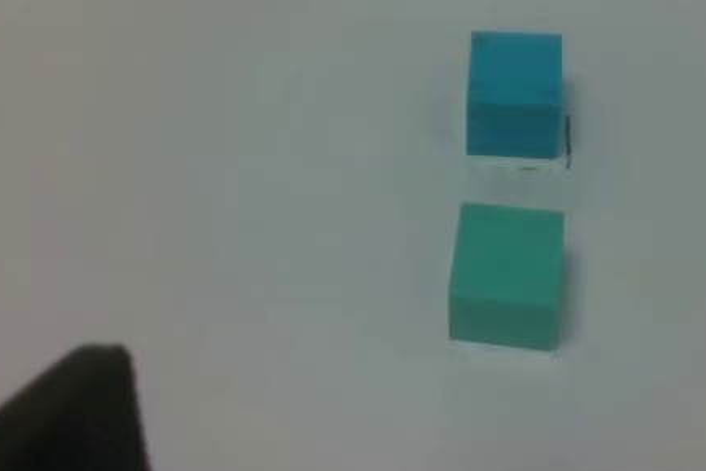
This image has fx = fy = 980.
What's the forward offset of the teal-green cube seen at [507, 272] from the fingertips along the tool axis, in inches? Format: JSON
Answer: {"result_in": 8.6}
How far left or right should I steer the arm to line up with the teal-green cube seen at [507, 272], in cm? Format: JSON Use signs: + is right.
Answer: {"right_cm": 2.6}
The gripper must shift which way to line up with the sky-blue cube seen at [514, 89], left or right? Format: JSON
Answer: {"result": "right"}
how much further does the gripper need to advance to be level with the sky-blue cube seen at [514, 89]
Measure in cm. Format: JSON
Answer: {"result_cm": 29.1}
